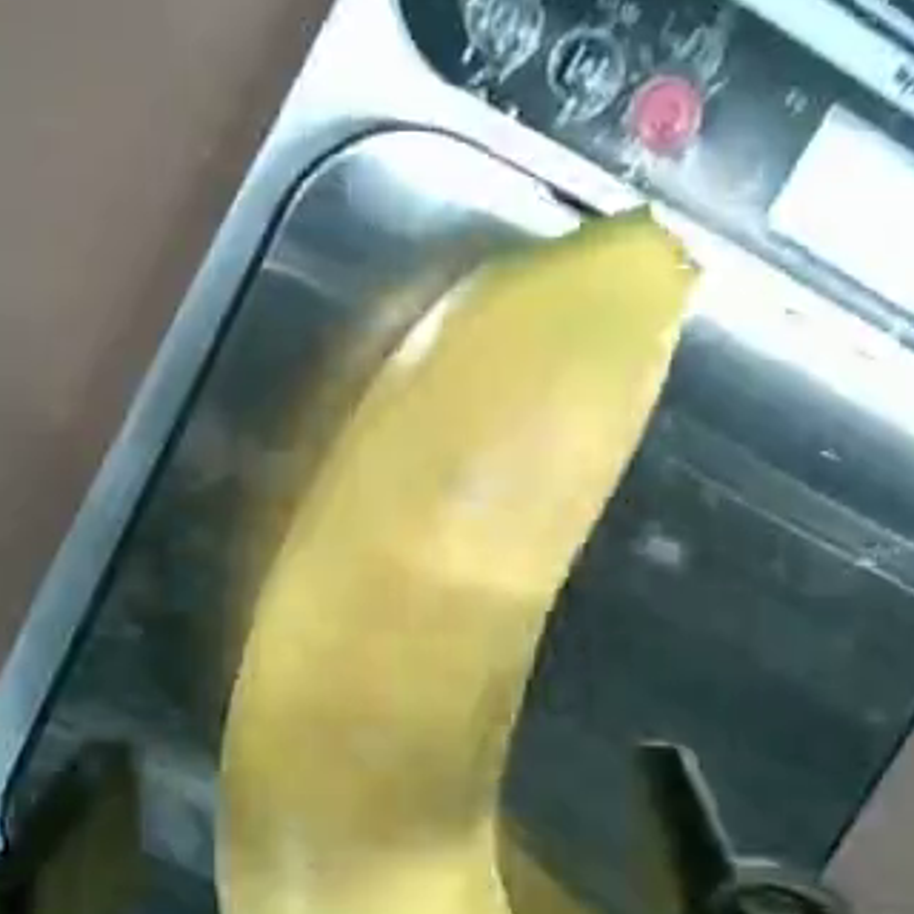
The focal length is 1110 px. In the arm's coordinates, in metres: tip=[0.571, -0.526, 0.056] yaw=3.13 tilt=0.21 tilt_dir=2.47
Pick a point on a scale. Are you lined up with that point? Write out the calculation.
Scale: at (389, 267)
Where the gripper would land: (389, 780)
Offset right in the image: about 0.004 m
Offset up in the image: about 0.068 m
Image right, in the arm's axes = (cos(yaw), sin(yaw)) = (cos(3.13), sin(3.13)) = (-1.000, 0.012)
Image up, in the arm's axes = (-sin(yaw), cos(yaw)) = (-0.012, -1.000)
Move = offset right * image right + offset up * image up = 0.004 * (-1.000, 0.012) + 0.068 * (-0.012, -1.000) = (-0.005, -0.068) m
Target = tip + move = (0.571, -0.526) + (-0.005, -0.068) = (0.566, -0.594) m
Length of the move = sqrt((-0.005)^2 + (-0.068)^2) = 0.068 m
Lined up (within 0.02 m)? 0.068 >= 0.02, so no
